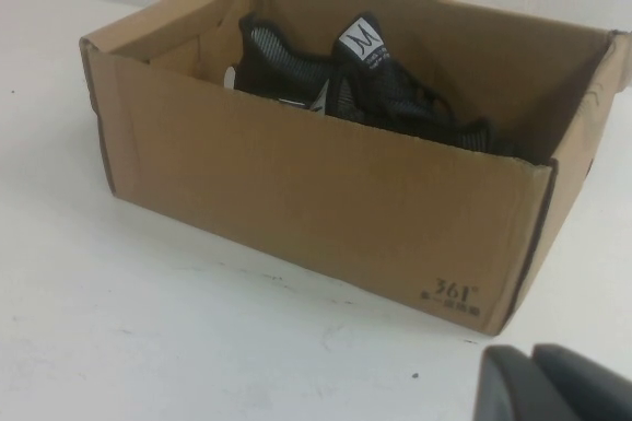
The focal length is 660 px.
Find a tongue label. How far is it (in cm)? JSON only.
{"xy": [361, 38], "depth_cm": 50.2}
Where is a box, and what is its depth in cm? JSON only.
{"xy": [439, 229], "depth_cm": 39.0}
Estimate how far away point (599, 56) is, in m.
0.475
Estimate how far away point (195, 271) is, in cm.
46.2
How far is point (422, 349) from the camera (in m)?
0.404
